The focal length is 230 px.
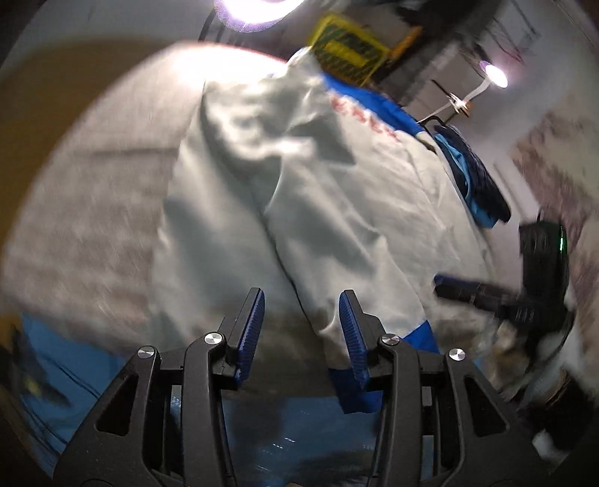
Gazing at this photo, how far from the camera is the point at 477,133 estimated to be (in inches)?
49.09

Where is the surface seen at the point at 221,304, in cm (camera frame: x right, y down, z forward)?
(-6.3, 5.3, 17.2)

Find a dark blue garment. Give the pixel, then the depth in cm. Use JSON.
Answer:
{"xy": [479, 180], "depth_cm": 53.9}

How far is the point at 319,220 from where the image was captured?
20.9 centimetres

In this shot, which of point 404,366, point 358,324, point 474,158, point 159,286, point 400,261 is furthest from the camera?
point 474,158

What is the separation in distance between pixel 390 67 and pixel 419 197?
928mm

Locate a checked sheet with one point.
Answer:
(86, 209)

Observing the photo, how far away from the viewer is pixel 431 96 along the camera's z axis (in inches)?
48.78

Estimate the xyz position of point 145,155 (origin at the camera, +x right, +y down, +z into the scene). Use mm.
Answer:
(-170, -89, 204)

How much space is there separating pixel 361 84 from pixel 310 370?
1230mm

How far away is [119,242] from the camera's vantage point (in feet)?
0.512

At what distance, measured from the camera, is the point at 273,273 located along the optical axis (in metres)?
0.201

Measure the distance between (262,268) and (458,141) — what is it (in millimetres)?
764

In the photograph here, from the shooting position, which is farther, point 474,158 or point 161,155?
point 474,158

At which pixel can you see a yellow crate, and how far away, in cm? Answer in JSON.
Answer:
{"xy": [347, 45], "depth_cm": 79.4}

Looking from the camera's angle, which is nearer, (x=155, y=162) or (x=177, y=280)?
(x=177, y=280)

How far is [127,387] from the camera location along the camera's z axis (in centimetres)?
5.0

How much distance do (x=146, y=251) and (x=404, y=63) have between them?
1218 millimetres

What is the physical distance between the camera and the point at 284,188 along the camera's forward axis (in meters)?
0.213

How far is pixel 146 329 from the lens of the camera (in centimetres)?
13.9
